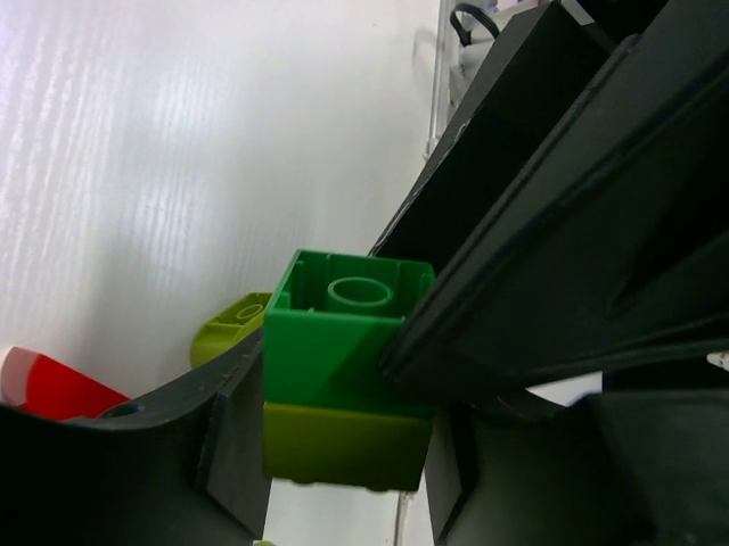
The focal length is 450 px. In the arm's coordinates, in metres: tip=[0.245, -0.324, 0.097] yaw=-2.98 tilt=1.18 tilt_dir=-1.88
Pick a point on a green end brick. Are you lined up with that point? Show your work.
Green end brick: at (242, 319)
Going straight down, the gripper lands at: (213, 327)
Gap right in the picture ≈ 0.012 m
Gap up in the picture ≈ 0.004 m
Picture right, in the arm's axes = (cos(yaw), sin(yaw)) = (cos(-2.98), sin(-2.98)) = (-0.987, -0.161)
Picture up, in the arm's axes = (-sin(yaw), cos(yaw)) = (0.161, -0.987)
Move = gap right · picture right + gap up · picture up = 0.012 · (-0.987, -0.161) + 0.004 · (0.161, -0.987) = (-0.011, -0.006) m
New position = tip + move = (0.245, -0.324) + (-0.011, -0.006) = (0.234, -0.330) m
Distance to move = √((-0.011)² + (-0.006)²) = 0.013 m
Lined up (within 0.02 m)? 0.013 < 0.02, so yes
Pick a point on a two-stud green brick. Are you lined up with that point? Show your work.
Two-stud green brick: at (340, 425)
Going straight down, the gripper lands at: (213, 327)
Gap right in the picture ≈ -0.046 m (as if seen from straight overhead; perspective puts the point's pixel right of the landing spot)
Gap up in the picture ≈ -0.017 m
Picture right, in the arm's axes = (cos(yaw), sin(yaw)) = (cos(-2.98), sin(-2.98)) = (-0.987, -0.161)
Picture up, in the arm's axes = (-sin(yaw), cos(yaw)) = (0.161, -0.987)
Move = gap right · picture right + gap up · picture up = -0.046 · (-0.987, -0.161) + (-0.017) · (0.161, -0.987) = (0.043, 0.024) m
New position = tip + move = (0.245, -0.324) + (0.043, 0.024) = (0.288, -0.300) m
Distance to move = √(0.043² + 0.024²) = 0.049 m
Lined up (within 0.02 m)? 0.049 ≥ 0.02, so no
